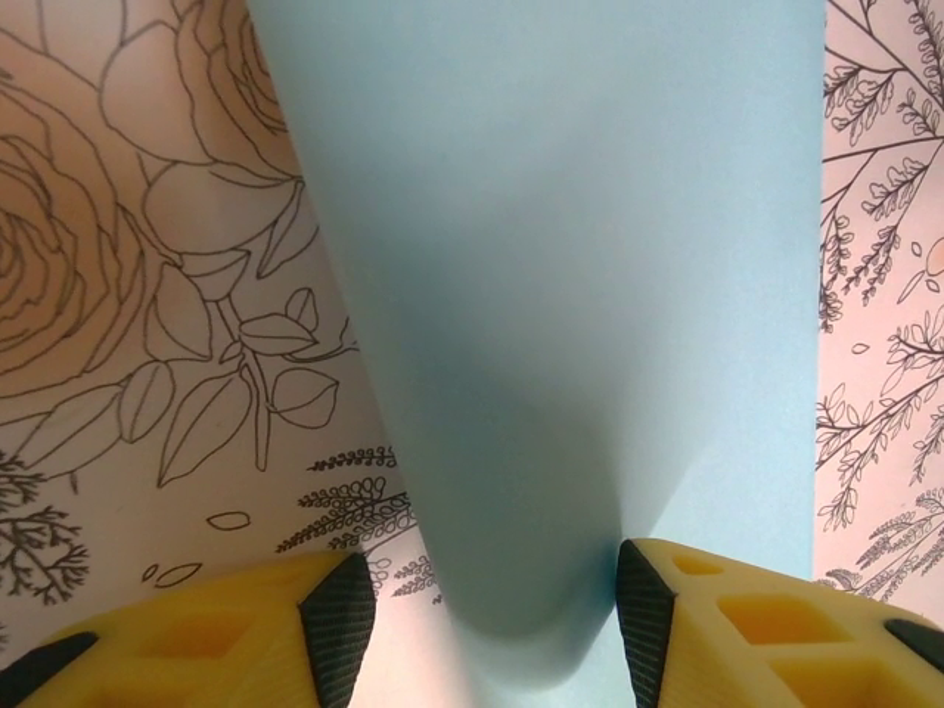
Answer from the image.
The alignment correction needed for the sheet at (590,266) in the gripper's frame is 16 millimeters to the right and 45 millimeters up.
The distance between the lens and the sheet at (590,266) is 89 millimeters.
